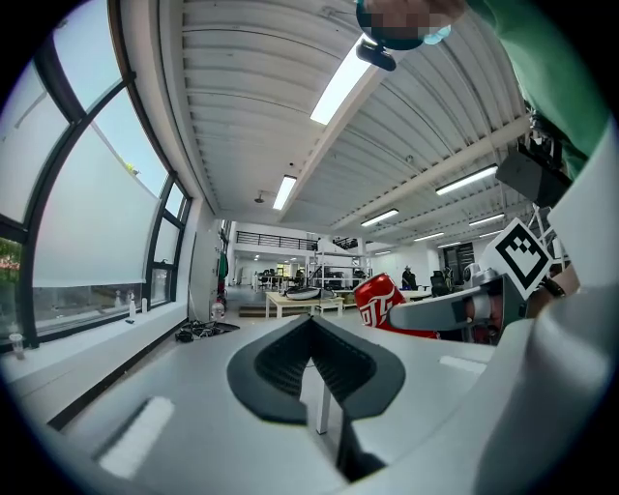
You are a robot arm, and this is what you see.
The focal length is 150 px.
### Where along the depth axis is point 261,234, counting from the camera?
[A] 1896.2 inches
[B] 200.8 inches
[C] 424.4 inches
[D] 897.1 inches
[B] 200.8 inches

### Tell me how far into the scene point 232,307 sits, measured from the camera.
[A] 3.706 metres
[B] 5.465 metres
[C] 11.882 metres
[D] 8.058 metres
[A] 3.706 metres

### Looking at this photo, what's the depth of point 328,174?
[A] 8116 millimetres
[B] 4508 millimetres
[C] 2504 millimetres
[C] 2504 millimetres

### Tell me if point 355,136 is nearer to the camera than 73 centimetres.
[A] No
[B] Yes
[A] No

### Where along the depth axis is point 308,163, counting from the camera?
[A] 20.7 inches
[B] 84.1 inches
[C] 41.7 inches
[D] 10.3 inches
[B] 84.1 inches

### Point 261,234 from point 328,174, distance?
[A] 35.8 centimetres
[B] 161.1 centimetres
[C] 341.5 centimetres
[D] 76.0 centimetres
[C] 341.5 centimetres

